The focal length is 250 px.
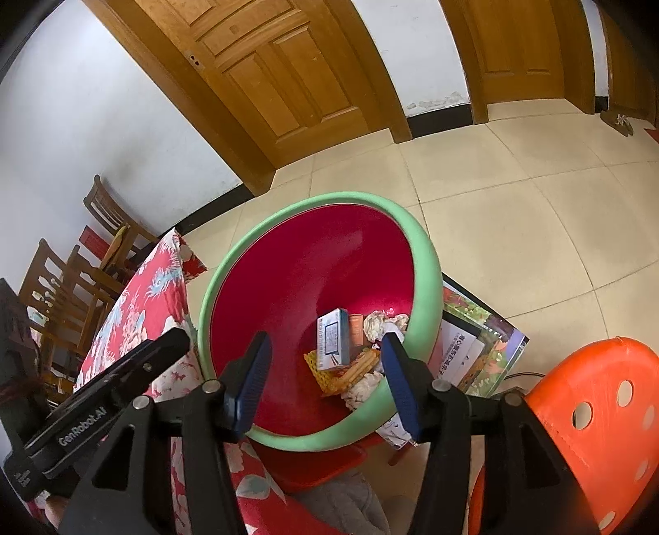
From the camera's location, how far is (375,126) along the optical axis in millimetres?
1267

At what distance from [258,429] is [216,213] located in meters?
1.717

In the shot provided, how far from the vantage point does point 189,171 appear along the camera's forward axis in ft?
4.342

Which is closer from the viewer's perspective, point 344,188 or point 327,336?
point 327,336

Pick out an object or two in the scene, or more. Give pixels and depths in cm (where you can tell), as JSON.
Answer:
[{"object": "printed sheet", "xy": [474, 342], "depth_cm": 33.2}, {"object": "red floral cloth", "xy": [139, 303], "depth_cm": 32.8}, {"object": "white box", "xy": [333, 338], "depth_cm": 37.2}, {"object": "orange stool", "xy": [598, 412]}]

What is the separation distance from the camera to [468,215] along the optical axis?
2.508 ft

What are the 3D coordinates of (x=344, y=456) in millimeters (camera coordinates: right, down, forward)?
(21, 218, 242)

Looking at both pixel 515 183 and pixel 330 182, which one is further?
pixel 330 182

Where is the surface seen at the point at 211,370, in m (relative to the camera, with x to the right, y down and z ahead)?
(-0.118, 0.099, 0.224)

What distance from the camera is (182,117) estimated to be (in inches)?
39.73

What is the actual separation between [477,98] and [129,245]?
2339 mm

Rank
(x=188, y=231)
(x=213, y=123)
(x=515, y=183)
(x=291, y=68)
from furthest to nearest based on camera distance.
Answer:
(x=188, y=231) → (x=213, y=123) → (x=291, y=68) → (x=515, y=183)

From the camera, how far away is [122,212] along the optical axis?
1.390 metres

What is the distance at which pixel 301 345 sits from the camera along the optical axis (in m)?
0.387

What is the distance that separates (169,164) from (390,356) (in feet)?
5.574

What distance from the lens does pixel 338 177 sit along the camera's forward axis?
1.206m

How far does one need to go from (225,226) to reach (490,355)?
61.20 inches

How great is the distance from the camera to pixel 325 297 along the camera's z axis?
1.272 feet
